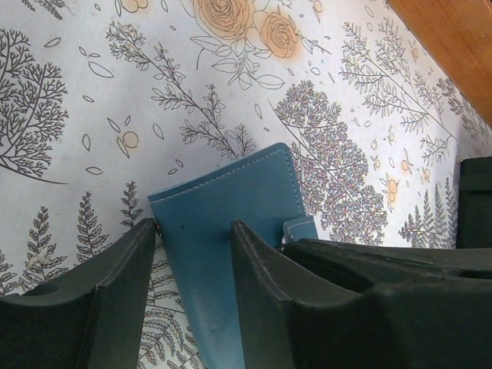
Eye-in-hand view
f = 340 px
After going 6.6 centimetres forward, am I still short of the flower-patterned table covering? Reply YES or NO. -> NO
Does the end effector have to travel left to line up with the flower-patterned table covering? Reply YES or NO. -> YES
